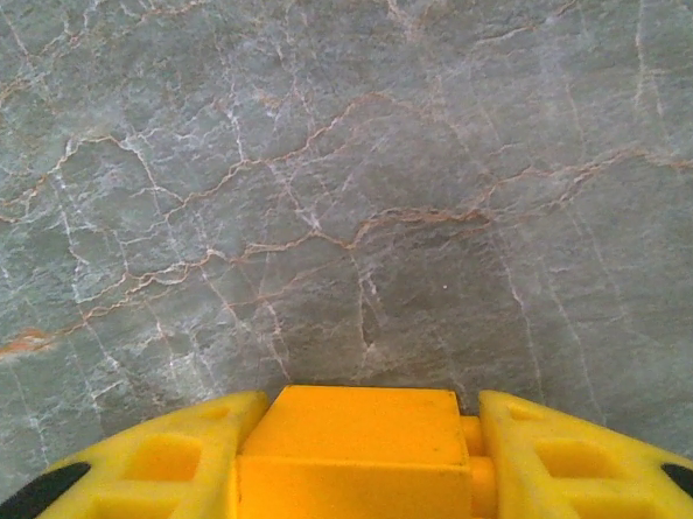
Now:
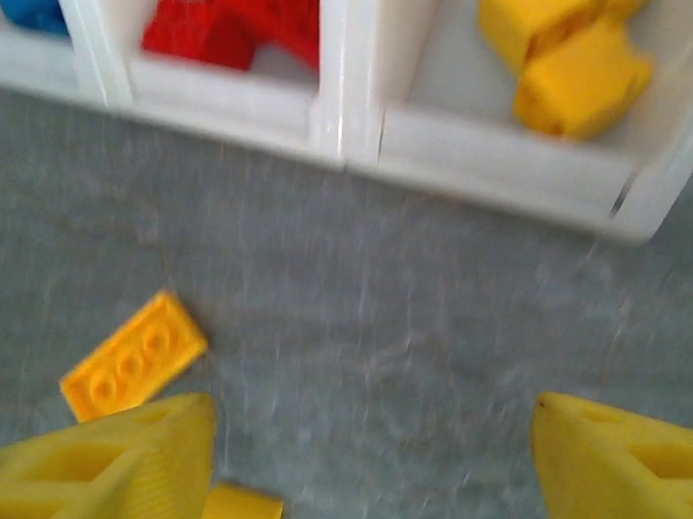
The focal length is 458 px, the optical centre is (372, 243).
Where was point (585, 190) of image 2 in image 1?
out of view
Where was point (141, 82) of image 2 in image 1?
out of view
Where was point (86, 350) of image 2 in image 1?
out of view
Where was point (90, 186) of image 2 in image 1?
out of view
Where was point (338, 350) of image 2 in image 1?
out of view
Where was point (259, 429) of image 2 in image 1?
out of view
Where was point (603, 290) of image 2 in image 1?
out of view
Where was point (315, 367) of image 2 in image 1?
out of view
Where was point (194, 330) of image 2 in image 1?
out of view
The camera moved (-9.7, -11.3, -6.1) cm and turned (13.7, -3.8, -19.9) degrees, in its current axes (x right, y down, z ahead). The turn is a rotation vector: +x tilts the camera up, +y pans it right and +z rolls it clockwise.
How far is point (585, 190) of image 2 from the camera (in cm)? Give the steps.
Match in image 1: out of view, so can't triangulate
Depth ≈ 16.0 cm
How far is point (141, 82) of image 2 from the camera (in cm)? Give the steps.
Match in image 1: out of view, so can't triangulate
Depth ≈ 20.3 cm
